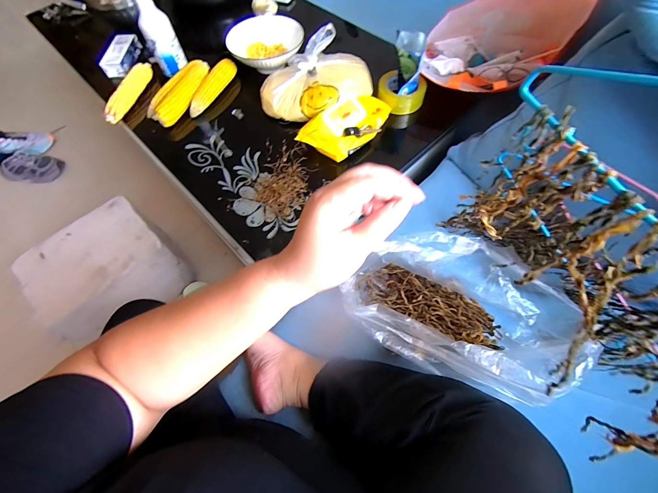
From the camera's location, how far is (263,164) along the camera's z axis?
653 mm

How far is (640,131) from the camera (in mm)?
486

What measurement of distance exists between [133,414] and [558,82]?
791 millimetres

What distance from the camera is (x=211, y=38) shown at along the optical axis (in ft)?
3.536

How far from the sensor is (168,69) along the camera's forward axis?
75.3 cm

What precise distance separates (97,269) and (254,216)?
560mm

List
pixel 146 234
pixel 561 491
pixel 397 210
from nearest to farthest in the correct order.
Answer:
pixel 397 210, pixel 561 491, pixel 146 234

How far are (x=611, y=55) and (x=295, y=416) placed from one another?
78.3cm

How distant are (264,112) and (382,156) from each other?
0.331m

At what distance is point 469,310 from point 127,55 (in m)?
1.053

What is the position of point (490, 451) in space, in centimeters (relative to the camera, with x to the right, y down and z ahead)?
(18.2, 23.1, 33.7)

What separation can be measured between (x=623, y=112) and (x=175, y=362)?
734 millimetres

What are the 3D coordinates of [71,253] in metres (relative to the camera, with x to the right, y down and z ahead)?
(-0.744, 0.020, 0.863)

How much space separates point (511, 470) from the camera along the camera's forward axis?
32.6cm

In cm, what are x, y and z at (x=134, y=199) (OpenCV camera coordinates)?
(-87.7, -21.3, 134.7)

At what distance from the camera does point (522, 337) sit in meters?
0.467

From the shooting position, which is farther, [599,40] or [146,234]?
[146,234]

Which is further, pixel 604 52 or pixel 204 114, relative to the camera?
pixel 204 114

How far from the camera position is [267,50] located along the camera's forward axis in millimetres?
805

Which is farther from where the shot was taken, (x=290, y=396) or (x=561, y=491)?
(x=290, y=396)

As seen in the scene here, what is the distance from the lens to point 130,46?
0.816 meters

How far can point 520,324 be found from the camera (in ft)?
1.537

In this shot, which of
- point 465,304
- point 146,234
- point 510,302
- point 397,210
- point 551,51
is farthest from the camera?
point 146,234
